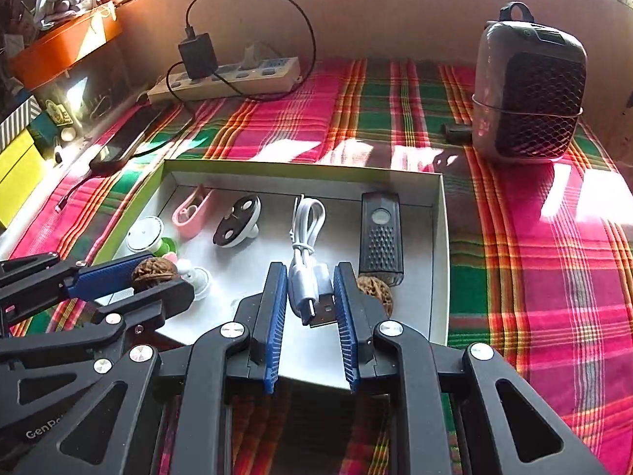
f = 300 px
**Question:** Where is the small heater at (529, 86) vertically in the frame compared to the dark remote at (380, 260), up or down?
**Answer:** Up.

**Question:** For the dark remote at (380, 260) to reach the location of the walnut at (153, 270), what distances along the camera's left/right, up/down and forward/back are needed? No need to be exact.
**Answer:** 12 centimetres to the left; 0 centimetres down; 3 centimetres back.

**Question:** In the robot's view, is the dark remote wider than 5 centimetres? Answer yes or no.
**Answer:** No.

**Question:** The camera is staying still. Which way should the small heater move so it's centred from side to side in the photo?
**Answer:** Left.

